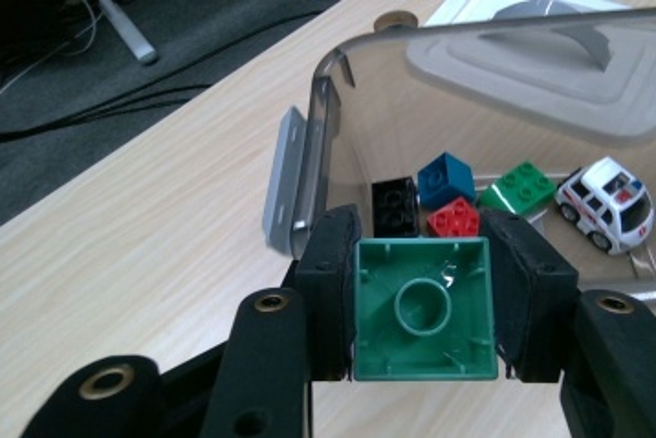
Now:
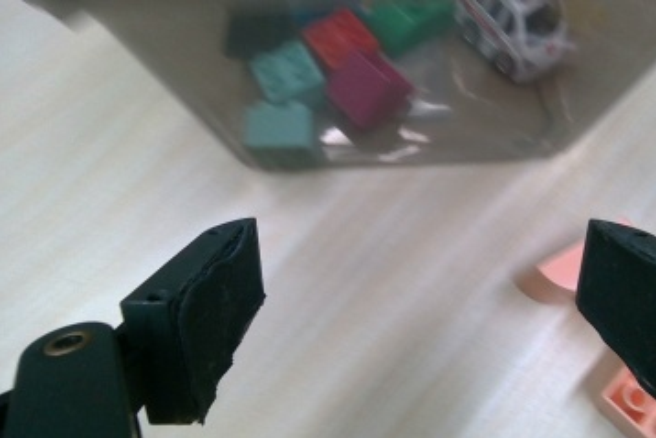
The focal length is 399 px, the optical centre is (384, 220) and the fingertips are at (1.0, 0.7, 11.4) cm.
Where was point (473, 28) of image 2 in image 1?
[572, 210]
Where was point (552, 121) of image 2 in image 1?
[640, 279]
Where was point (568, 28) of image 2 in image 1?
out of view
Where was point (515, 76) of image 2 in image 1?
[610, 251]
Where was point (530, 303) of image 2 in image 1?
out of view
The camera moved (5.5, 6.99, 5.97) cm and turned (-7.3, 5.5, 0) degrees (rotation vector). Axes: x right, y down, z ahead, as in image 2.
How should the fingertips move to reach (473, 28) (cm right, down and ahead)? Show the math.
Same point in image 1: (572, 210)
Lens distortion: small
Corrected for the turn = (572, 210) rotated by (7.3, -5.5, 0) degrees = (529, 160)
Shift in y = 160 − 28 = 132 px
Pixels from centre = 160 − 220 = -60 px
Depth = (focal length × move down − pixels from centre × move ahead) ÷ shift = (399 × 6.99 − (-60) × 5.97) ÷ 132 = (2789.01 − (-358.2)) ÷ 132 = 3147.21 ÷ 132 = 23.8 cm
Right of the camera = (x − centre x) × depth ÷ focal length = (473 − 384) × 23.8 ÷ 399 = 5.3 cm
Down from the camera = (y − centre y) × depth ÷ focal length = (28 − 220) × 23.8 ÷ 399 = -11.5 cm
From the fingertips = (right, down, depth) − fingertips = (5.3, -11.5, 23.8) − (1.0, 0.7, 11.4) = (4.3, -12.2, 12.4) cm
Between the fingers? no
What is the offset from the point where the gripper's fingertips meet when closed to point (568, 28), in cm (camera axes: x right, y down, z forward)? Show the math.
Same point in image 1: out of view, so can't triangulate
Depth ≈ 25.6 cm
Right of the camera ≈ 12.0 cm
Down from the camera ≈ -12.5 cm
From the fingertips = (right, down, depth) − fingertips = (12.0, -12.5, 25.6) − (1.0, 0.7, 11.4) = (11.0, -13.2, 14.2) cm
Between the fingers? no
